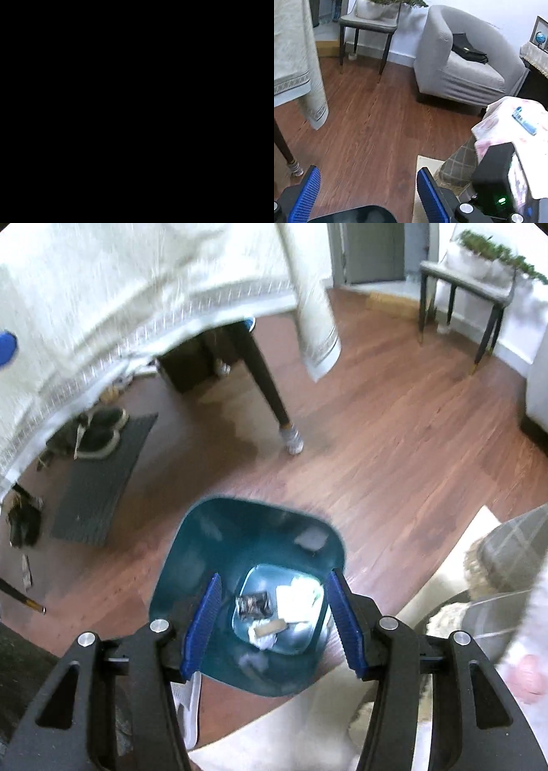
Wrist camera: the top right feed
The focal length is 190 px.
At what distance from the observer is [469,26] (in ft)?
4.770

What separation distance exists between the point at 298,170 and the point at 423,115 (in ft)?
2.672

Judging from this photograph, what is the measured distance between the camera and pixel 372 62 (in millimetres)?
1669

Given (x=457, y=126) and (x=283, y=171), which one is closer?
(x=283, y=171)

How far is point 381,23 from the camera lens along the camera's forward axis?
121.0cm

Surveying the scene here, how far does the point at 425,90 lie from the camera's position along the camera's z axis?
1.238m

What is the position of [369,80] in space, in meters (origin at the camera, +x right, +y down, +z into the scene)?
(-0.307, -0.240, 1.396)

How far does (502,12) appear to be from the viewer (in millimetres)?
1446

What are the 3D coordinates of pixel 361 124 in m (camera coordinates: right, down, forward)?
(-0.265, 0.070, 0.983)

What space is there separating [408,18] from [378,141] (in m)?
1.170

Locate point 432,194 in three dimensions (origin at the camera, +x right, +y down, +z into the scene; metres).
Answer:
(0.013, 0.045, 0.098)

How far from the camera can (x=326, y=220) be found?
342 millimetres

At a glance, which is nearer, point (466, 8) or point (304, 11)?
point (304, 11)

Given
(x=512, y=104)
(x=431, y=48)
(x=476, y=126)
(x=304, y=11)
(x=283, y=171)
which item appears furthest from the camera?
(x=431, y=48)

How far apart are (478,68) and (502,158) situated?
3.881 feet

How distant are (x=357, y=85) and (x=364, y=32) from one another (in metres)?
0.652

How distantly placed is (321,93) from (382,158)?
1.601 ft

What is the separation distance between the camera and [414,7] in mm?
1493

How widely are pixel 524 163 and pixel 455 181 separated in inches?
8.46

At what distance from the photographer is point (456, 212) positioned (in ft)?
0.269

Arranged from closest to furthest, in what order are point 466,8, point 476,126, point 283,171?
point 476,126 < point 283,171 < point 466,8

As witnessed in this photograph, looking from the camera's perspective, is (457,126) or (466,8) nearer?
(457,126)

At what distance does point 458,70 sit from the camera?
113.5 centimetres
